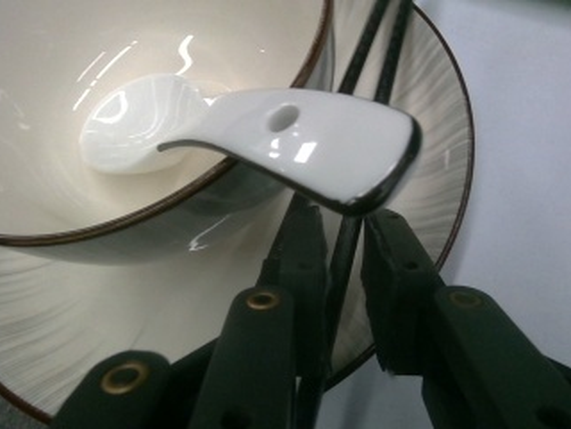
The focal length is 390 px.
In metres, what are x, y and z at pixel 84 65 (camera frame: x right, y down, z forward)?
(-0.070, -0.052, 0.138)

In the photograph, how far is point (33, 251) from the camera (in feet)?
0.263

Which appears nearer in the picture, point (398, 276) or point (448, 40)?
point (398, 276)

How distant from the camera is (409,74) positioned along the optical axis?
0.137 meters

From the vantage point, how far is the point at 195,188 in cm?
7.3

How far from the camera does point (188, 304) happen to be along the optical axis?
0.135 metres

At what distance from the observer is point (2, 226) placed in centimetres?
9.6

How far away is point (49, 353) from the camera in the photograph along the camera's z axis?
0.124m

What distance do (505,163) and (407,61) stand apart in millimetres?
52

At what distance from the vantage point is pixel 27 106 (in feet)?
0.421

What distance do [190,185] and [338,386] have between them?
85 mm

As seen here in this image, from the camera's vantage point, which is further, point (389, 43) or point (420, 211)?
point (389, 43)

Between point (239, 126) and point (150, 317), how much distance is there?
0.094 m

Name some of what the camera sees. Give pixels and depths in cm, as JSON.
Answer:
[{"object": "white spoon", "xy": [284, 134], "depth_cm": 5.9}]

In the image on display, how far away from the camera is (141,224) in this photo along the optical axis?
2.91 inches

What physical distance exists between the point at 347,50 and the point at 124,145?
0.092 m

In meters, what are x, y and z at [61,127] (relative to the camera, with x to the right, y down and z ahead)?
(-0.076, -0.029, 0.135)
